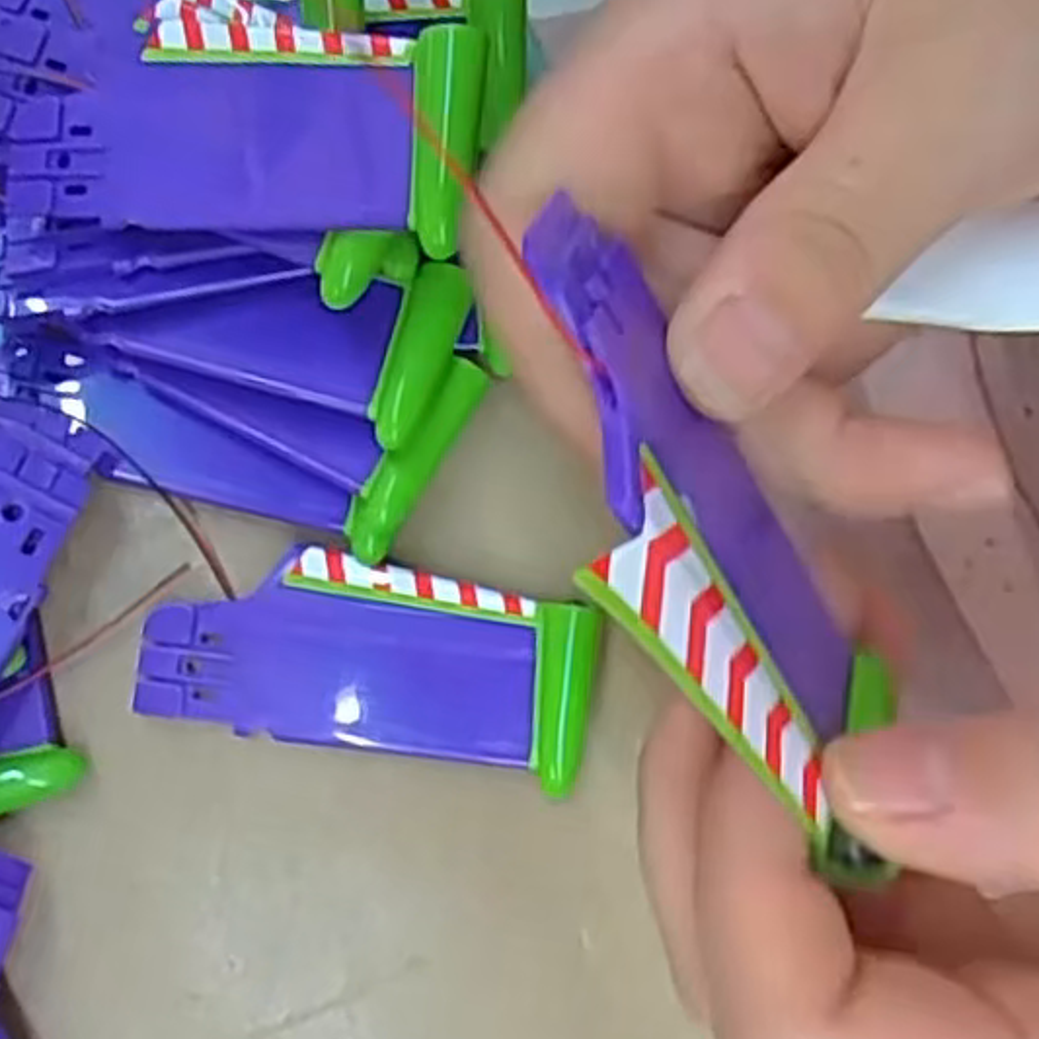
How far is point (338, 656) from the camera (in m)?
0.24
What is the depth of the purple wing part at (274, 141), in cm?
22.0
